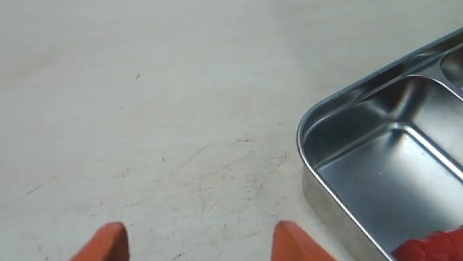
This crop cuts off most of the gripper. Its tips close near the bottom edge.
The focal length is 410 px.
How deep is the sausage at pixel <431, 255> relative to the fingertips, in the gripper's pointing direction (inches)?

That'd be 3.9 inches.

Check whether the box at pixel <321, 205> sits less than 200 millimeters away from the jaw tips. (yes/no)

yes

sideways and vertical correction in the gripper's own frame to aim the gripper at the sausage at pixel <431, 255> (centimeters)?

It's 13.5 centimeters to the right and 7.1 centimeters down in the gripper's frame.

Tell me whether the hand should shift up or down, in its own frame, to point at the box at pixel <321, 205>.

To aim directly at the box at pixel <321, 205>, the end effector must shift, in its own frame, down.

